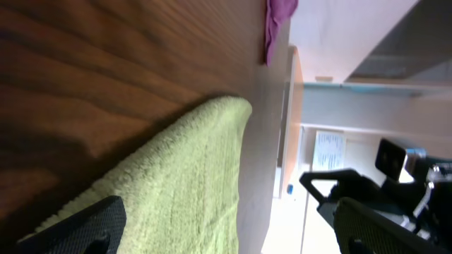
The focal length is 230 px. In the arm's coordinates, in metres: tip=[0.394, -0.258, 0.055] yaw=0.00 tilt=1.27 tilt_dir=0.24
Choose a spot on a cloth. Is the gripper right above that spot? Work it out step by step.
Cloth: pixel (173, 180)
Spot straight below the gripper: (110, 185)
Offset right in the picture ≈ 0.056 m
Offset up in the picture ≈ -0.023 m (measured parallel to the ground, though from here the point appears above the landing spot)
Picture right, in the arm's axes = (cos(yaw), sin(yaw)) = (cos(0.00), sin(0.00)) = (1.000, 0.000)
Picture up, in the arm's axes = (-sin(yaw), cos(yaw)) = (0.000, 1.000)
Move = offset right × picture right + offset up × picture up = 0.056 × (1.000, 0.000) + (-0.023) × (0.000, 1.000) = (0.056, -0.023) m
New position = tip + move = (0.394, -0.258) + (0.056, -0.023) = (0.450, -0.281) m
Length of the move = √(0.056² + (-0.023)²) = 0.061 m
Lined up (within 0.02 m)? 0.061 ≥ 0.02, so no
